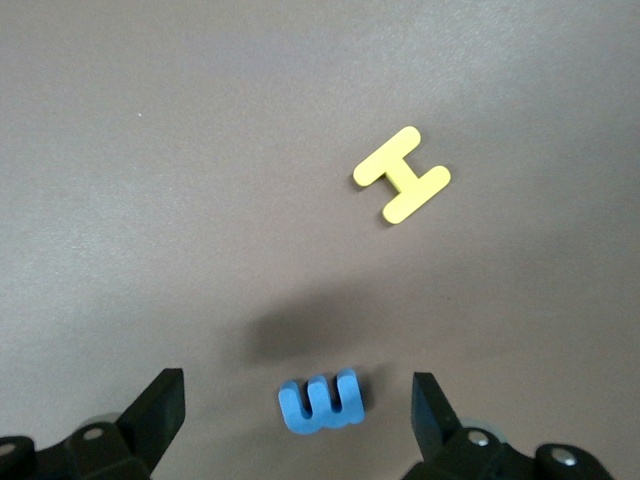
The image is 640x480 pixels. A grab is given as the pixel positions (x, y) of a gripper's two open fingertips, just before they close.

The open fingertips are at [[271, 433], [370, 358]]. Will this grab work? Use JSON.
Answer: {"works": true}

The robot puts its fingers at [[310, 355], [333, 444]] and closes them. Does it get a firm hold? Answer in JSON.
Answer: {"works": true}

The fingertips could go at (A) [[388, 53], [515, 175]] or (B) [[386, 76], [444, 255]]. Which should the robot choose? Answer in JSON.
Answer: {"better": "B", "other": "misses"}

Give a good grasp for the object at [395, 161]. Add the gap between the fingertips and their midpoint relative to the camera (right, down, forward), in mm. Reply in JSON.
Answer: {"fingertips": [[348, 102], [456, 238]], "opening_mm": 74, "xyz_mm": [34, -30, 163]}

